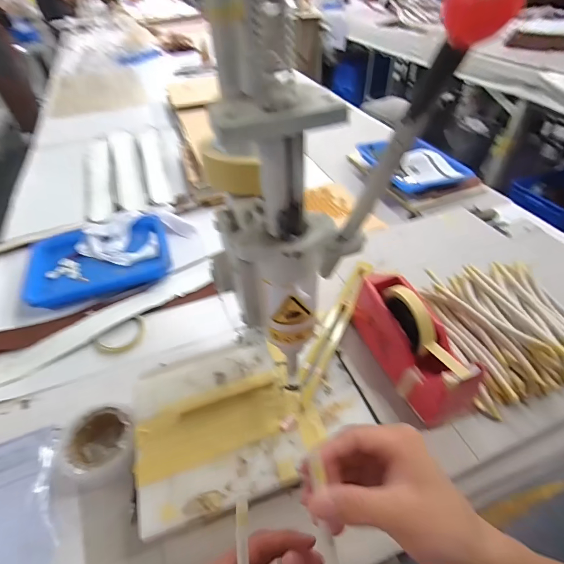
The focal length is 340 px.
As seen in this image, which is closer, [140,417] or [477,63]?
[140,417]

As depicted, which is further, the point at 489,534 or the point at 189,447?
the point at 189,447

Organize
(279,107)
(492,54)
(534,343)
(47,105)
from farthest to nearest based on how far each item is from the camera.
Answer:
(492,54), (47,105), (534,343), (279,107)

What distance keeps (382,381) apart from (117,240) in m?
0.646

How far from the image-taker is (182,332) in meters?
0.625

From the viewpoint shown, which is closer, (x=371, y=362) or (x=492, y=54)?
(x=371, y=362)

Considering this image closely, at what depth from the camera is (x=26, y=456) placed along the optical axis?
46.7 cm

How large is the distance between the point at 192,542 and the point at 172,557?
0.026m

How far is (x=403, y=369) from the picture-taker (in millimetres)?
438

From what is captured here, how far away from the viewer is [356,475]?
0.274m

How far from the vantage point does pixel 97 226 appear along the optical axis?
78.9 cm

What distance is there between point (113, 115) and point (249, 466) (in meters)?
1.505

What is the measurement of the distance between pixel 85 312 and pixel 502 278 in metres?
0.739

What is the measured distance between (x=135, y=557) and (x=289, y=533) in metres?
0.233

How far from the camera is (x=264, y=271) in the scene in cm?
29.1

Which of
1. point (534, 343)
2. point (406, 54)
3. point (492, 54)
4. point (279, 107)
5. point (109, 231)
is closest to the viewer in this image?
point (279, 107)

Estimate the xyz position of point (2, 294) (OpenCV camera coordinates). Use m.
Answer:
(-0.566, 0.026, 0.688)

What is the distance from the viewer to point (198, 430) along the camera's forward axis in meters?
0.442

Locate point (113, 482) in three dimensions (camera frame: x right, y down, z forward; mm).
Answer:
(-212, 252, 419)

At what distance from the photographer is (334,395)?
0.466 metres

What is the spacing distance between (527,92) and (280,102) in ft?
6.373

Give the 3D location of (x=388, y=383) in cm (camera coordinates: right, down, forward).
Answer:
(14.7, 14.1, 46.5)

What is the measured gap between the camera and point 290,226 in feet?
0.882
